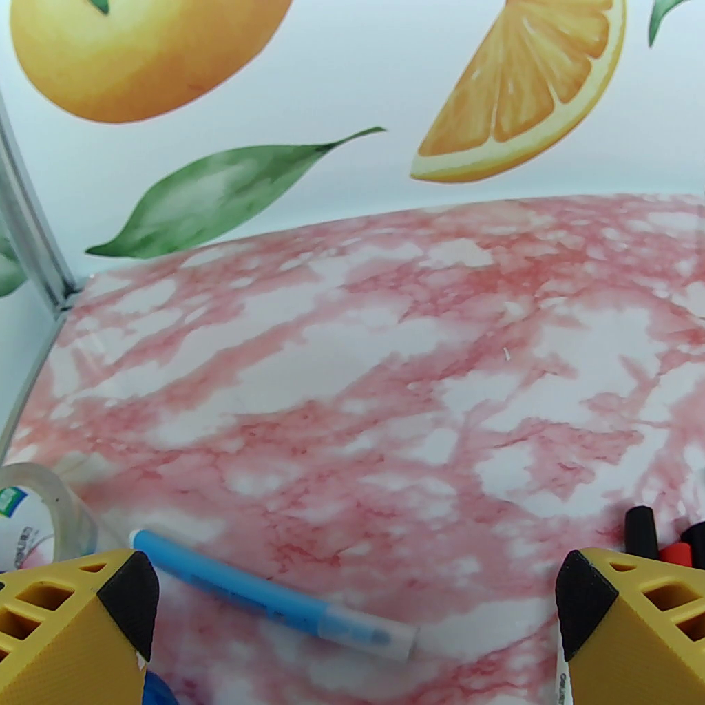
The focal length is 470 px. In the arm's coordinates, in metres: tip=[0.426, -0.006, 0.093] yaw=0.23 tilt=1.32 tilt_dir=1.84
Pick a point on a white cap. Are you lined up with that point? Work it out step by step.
White cap: at (365, 633)
Going straight down, the gripper lands at: (369, 641)
Offset right in the picture ≈ -0.001 m
Offset up in the picture ≈ 0.003 m
Picture right, in the arm's axes = (cos(yaw), sin(yaw)) = (cos(0.23), sin(0.23)) = (0.974, 0.228)
Picture up, in the arm's axes = (-sin(yaw), cos(yaw)) = (-0.228, 0.974)
Move = offset right × picture right + offset up × picture up = -0.001 × (0.974, 0.228) + 0.003 × (-0.228, 0.974) = (-0.002, 0.003) m
Goal = tip + move = (0.426, -0.006) + (-0.002, 0.003) = (0.424, -0.003) m
Distance to move = √((-0.002)² + 0.003²) = 0.004 m
Lined up (within 0.02 m)? 0.004 < 0.02, so yes
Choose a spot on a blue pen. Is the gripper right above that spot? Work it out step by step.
Blue pen: at (319, 617)
Going straight down, the gripper lands at: (369, 641)
Offset right in the picture ≈ -0.017 m
Offset up in the picture ≈ 0.009 m
Picture right, in the arm's axes = (cos(yaw), sin(yaw)) = (cos(0.23), sin(0.23)) = (0.974, 0.228)
Picture up, in the arm's axes = (-sin(yaw), cos(yaw)) = (-0.228, 0.974)
Move = offset right × picture right + offset up × picture up = -0.017 × (0.974, 0.228) + 0.009 × (-0.228, 0.974) = (-0.019, 0.005) m
Goal = tip + move = (0.426, -0.006) + (-0.019, 0.005) = (0.407, -0.001) m
Distance to move = √((-0.019)² + 0.005²) = 0.01965 m
Lined up (within 0.02 m)? 0.01965 < 0.02, so yes
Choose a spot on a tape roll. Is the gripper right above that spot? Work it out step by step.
Tape roll: at (19, 518)
Going straight down, the gripper lands at: (369, 641)
Offset right in the picture ≈ -0.174 m
Offset up in the picture ≈ 0.043 m
Picture right, in the arm's axes = (cos(yaw), sin(yaw)) = (cos(0.23), sin(0.23)) = (0.974, 0.228)
Picture up, in the arm's axes = (-sin(yaw), cos(yaw)) = (-0.228, 0.974)
Move = offset right × picture right + offset up × picture up = -0.174 × (0.974, 0.228) + 0.043 × (-0.228, 0.974) = (-0.179, 0.002) m
Goal = tip + move = (0.426, -0.006) + (-0.179, 0.002) = (0.247, -0.004) m
Distance to move = √((-0.179)² + 0.002²) = 0.179 m
Lined up (within 0.02 m)? 0.179 ≥ 0.02, so no
